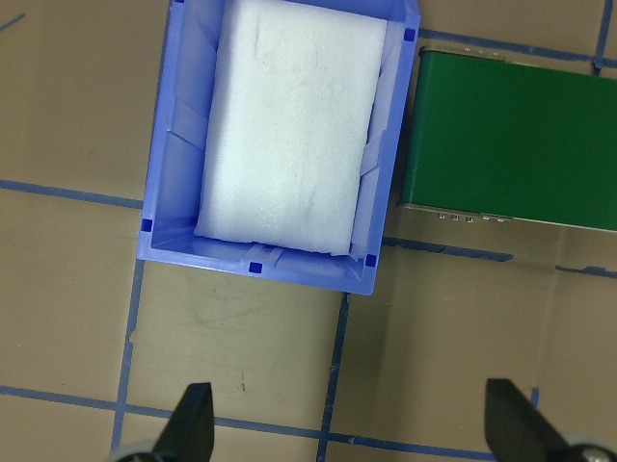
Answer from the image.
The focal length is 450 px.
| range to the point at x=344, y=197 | 480 mm |
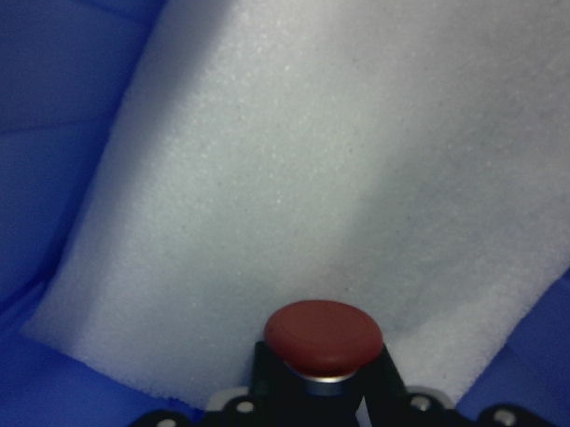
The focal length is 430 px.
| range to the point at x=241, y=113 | 142 mm |
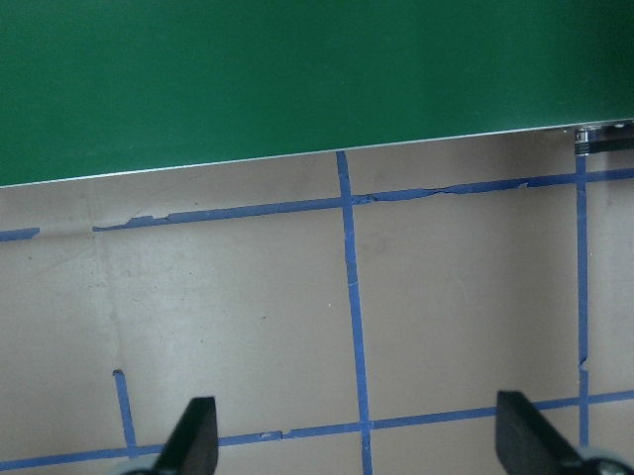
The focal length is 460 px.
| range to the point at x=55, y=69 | 361 mm |
